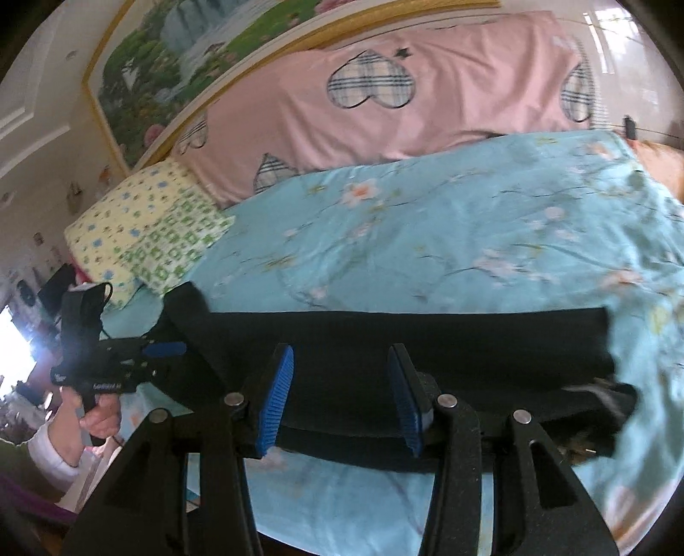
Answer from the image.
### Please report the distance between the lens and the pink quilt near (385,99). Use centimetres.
Approximately 52.0 centimetres.

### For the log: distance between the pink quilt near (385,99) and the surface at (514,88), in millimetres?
331 millimetres

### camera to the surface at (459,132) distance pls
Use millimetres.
The camera is 500 millimetres from the surface at (459,132).

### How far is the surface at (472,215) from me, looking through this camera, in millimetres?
It's about 324 millimetres away.

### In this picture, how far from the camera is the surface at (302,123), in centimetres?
I'd estimate 59.3 centimetres.

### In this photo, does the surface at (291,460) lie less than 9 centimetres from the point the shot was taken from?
No.

